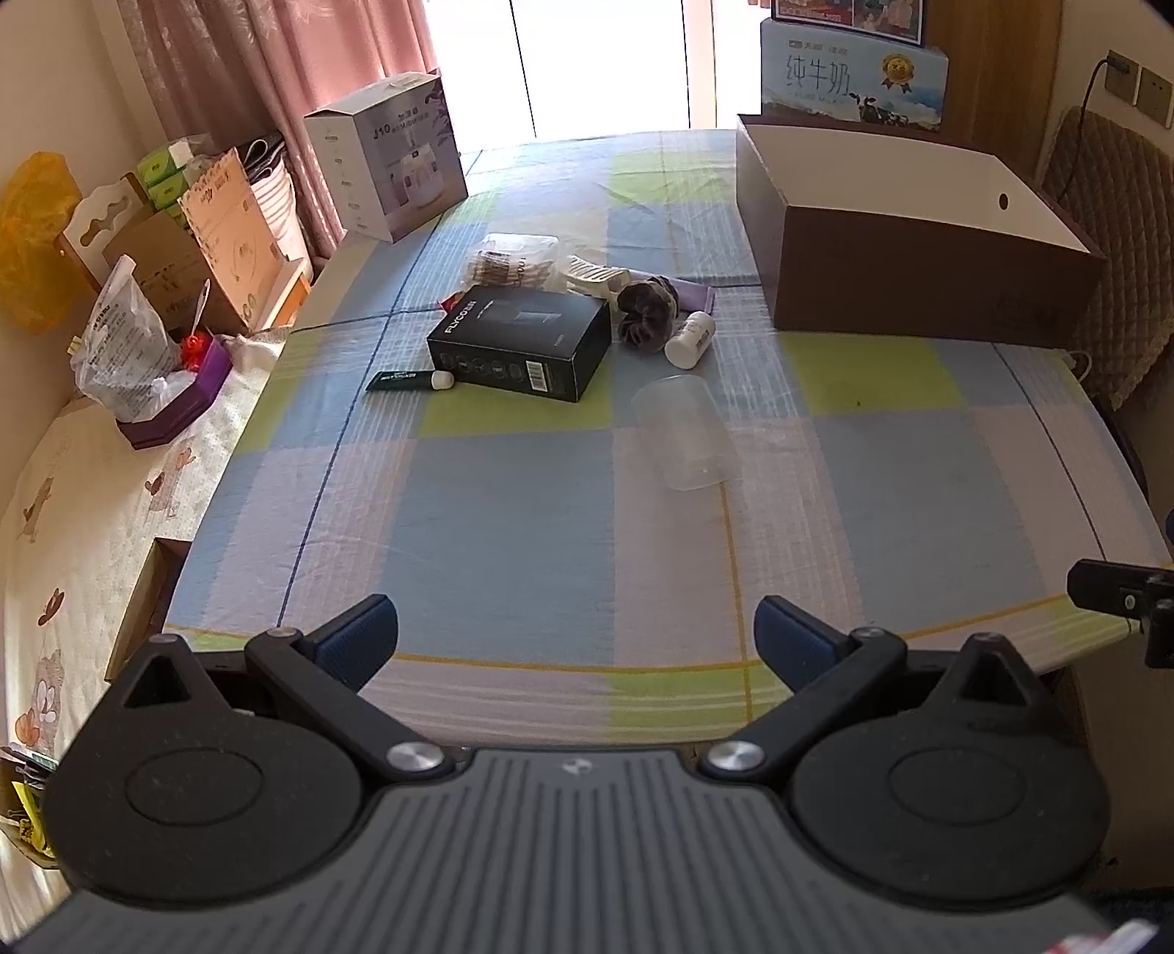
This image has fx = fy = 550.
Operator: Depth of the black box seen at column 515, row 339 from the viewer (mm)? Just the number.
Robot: 402
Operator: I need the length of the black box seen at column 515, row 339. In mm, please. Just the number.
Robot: 135
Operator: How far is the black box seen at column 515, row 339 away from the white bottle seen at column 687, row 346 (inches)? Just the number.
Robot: 5.1
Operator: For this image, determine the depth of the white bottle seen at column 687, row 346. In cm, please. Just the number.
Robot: 40.5
